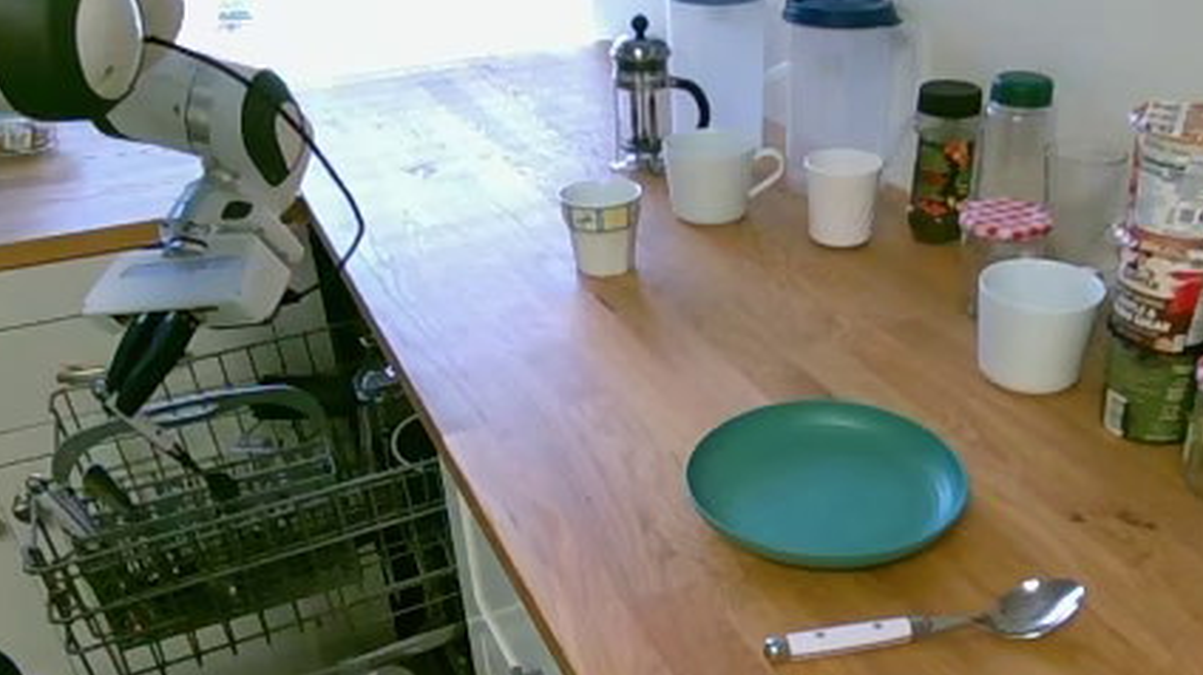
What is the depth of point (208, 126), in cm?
95.3
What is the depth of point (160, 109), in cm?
94.9
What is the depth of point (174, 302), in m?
0.964
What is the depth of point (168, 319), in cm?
96.5
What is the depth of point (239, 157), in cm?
97.3
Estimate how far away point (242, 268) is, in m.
0.947
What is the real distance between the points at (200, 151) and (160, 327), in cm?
15.9
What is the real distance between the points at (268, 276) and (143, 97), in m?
0.180
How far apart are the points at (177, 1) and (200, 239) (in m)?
0.277
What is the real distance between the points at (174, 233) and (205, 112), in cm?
12.1
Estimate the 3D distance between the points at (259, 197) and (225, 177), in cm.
3.3
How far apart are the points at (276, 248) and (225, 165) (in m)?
0.085
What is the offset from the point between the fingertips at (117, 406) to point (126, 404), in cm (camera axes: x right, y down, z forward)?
1.0, -0.2, -0.5
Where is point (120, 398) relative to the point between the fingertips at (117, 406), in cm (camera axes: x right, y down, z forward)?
0.8, -0.7, -0.9
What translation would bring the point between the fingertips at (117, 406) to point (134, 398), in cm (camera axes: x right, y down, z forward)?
1.4, -0.7, 0.1
